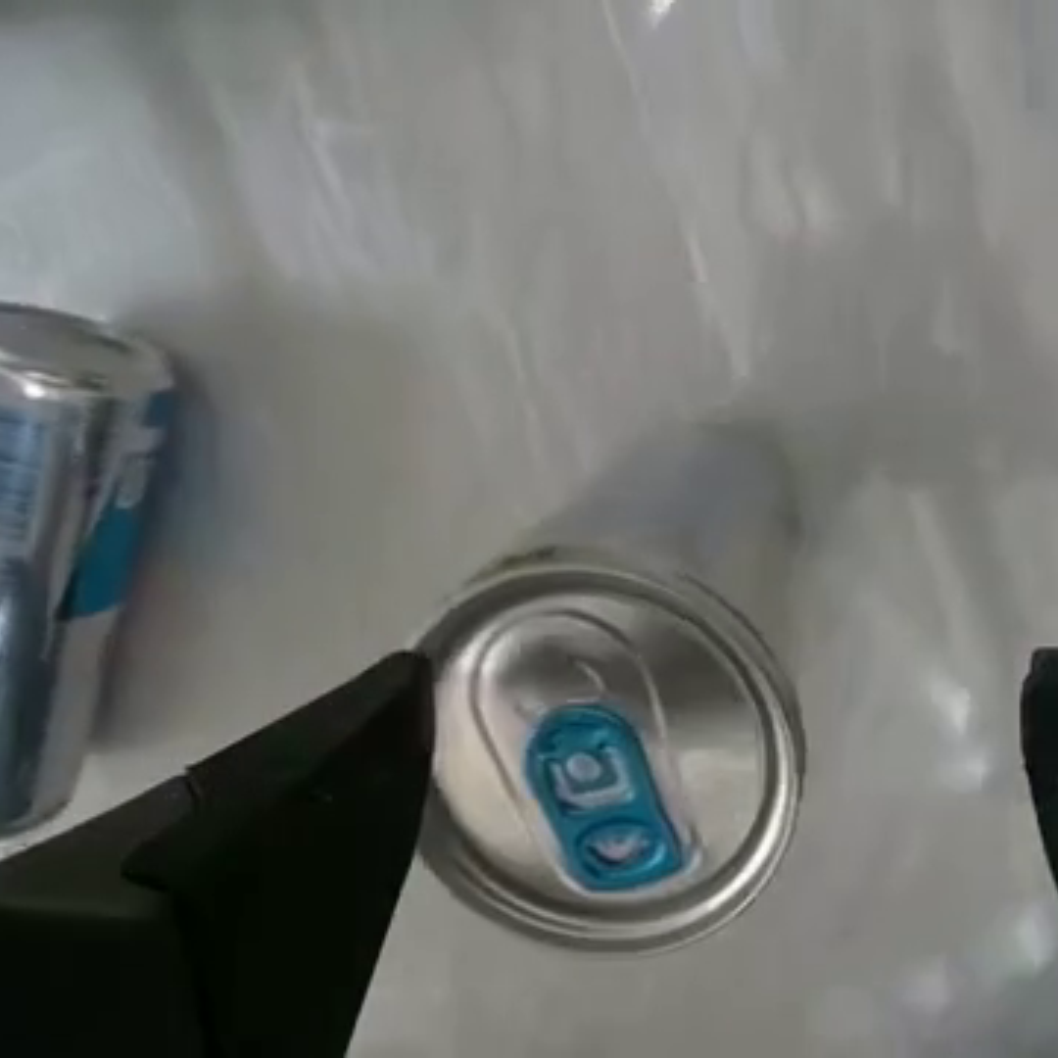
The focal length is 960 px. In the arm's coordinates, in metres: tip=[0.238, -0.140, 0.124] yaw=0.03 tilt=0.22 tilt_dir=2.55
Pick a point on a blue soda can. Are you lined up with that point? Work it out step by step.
Blue soda can: pixel (609, 762)
Where the gripper would land: (742, 661)
Gap right in the image ≈ -0.017 m
Gap up in the image ≈ -0.014 m
Image right, in the arm's axes = (cos(yaw), sin(yaw)) = (cos(0.03), sin(0.03)) = (1.000, 0.030)
Image up, in the arm's axes = (-sin(yaw), cos(yaw)) = (-0.030, 1.000)
Move = gap right × image right + gap up × image up = -0.017 × (1.000, 0.030) + (-0.014) × (-0.030, 1.000) = (-0.017, -0.015) m
New position = tip + move = (0.238, -0.140) + (-0.017, -0.015) = (0.221, -0.155) m
Distance to move = √((-0.017)² + (-0.015)²) = 0.023 m
Lined up (within 0.02 m)? 0.023 ≥ 0.02, so no
